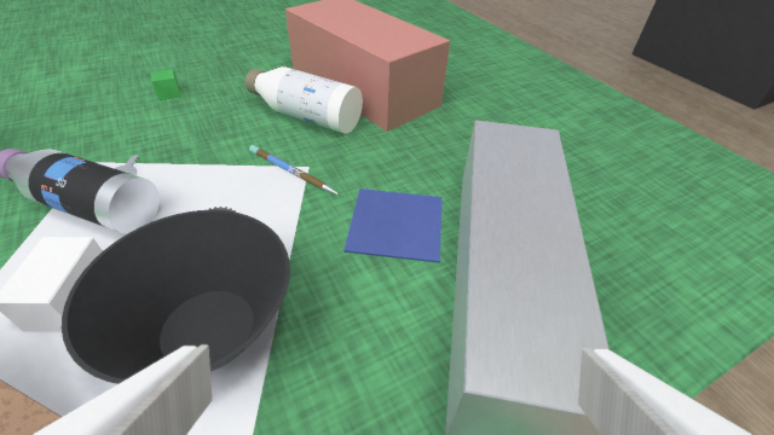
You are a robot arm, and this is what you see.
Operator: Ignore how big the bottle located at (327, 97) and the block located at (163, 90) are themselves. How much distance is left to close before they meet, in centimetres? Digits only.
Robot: 9.4
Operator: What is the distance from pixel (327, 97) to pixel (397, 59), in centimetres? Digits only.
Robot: 8.6
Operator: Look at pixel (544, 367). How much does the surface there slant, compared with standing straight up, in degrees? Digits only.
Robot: 90
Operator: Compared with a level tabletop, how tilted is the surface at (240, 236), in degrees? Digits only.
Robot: 61
